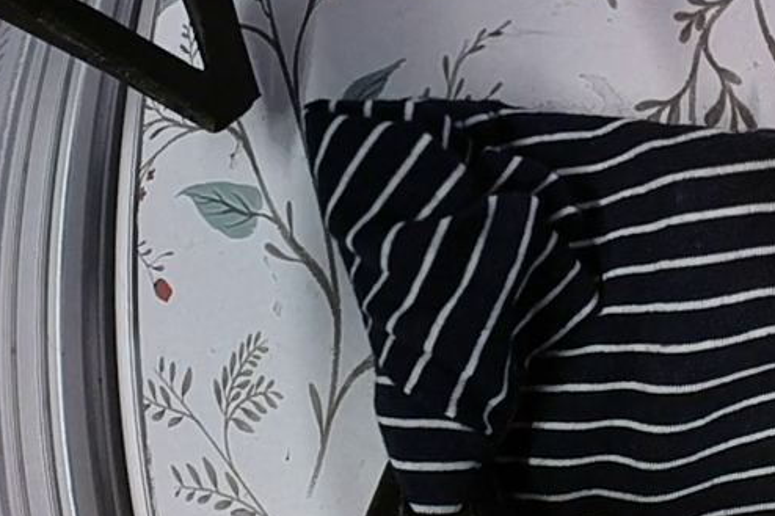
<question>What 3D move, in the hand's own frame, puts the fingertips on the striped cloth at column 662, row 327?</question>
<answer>Right: 0.038 metres, then up: 0.032 metres, then forward: 0.006 metres.</answer>
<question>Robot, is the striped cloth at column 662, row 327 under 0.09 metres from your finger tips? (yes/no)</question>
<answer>Yes.</answer>
